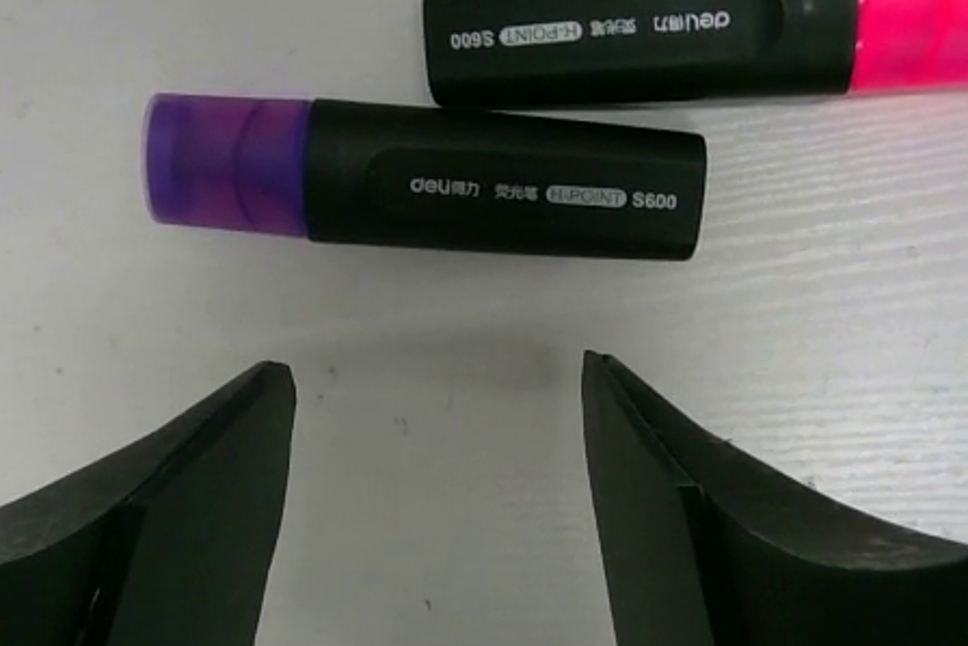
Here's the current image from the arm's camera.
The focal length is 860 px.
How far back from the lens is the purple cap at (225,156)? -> 16 centimeters.
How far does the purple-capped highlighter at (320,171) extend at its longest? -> 10 centimeters.
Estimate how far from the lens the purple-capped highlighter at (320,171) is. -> 16 centimeters.
